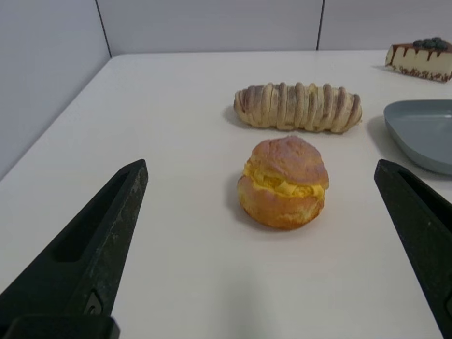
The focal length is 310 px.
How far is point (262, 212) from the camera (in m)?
0.25
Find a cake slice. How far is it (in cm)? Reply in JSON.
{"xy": [421, 59], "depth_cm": 47.3}
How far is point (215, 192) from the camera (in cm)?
29.3
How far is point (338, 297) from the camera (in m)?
0.21
